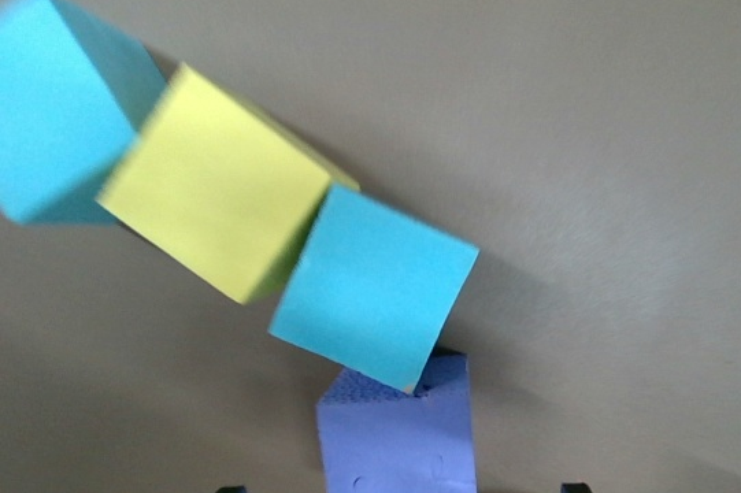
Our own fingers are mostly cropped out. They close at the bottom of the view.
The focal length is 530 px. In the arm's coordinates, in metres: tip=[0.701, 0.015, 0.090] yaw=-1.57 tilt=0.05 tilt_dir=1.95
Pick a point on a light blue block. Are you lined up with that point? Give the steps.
Light blue block: pixel (55, 103)
Going straight down, the gripper lands at: (417, 440)
Error right in the image ≈ -0.126 m
Error up in the image ≈ 0.126 m
Image right, in the arm's axes = (cos(yaw), sin(yaw)) = (cos(-1.57), sin(-1.57)) = (0.001, -1.000)
Image up, in the arm's axes = (-sin(yaw), cos(yaw)) = (1.000, 0.001)
Move = error right × image right + error up × image up = -0.126 × (0.001, -1.000) + 0.126 × (1.000, 0.001) = (0.126, 0.126) m
New position = tip + move = (0.701, 0.015) + (0.126, 0.126) = (0.827, 0.141) m
Distance to move = √(0.126² + 0.126²) = 0.178 m
Lined up (within 0.02 m)? 0.178 ≥ 0.02, so no
